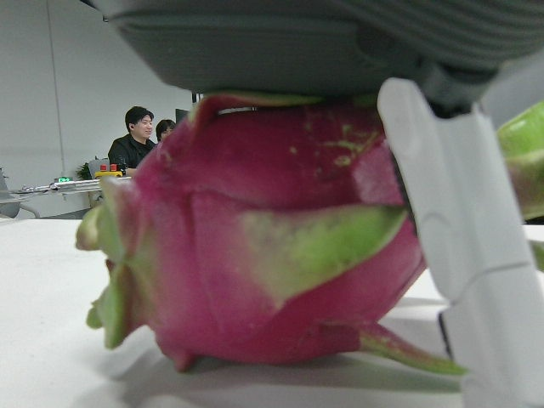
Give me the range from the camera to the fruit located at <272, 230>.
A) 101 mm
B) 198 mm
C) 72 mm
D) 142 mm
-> A
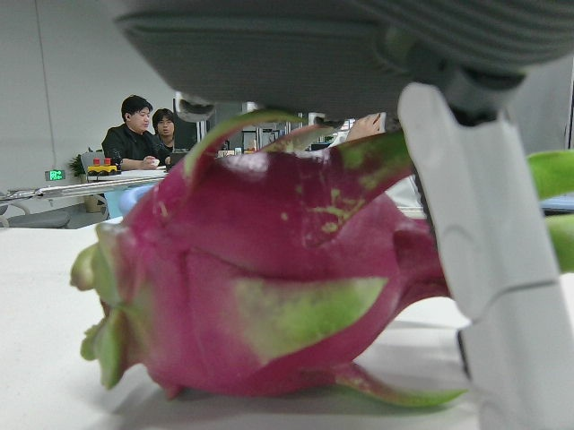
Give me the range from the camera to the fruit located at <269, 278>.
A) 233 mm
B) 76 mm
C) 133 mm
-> C
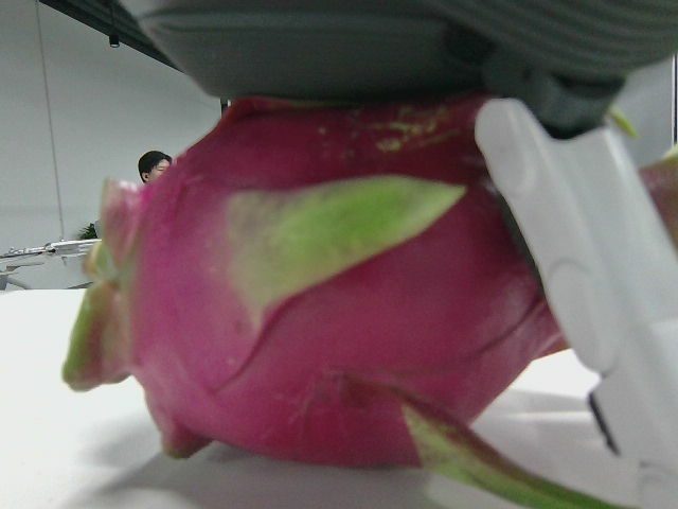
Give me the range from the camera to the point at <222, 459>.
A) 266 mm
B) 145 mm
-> B
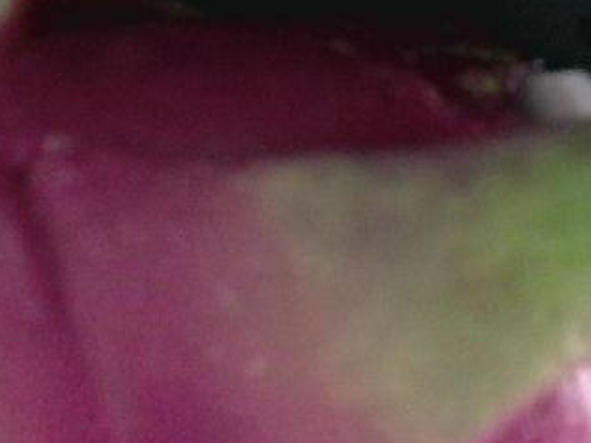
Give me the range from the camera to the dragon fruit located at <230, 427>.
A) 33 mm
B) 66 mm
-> B
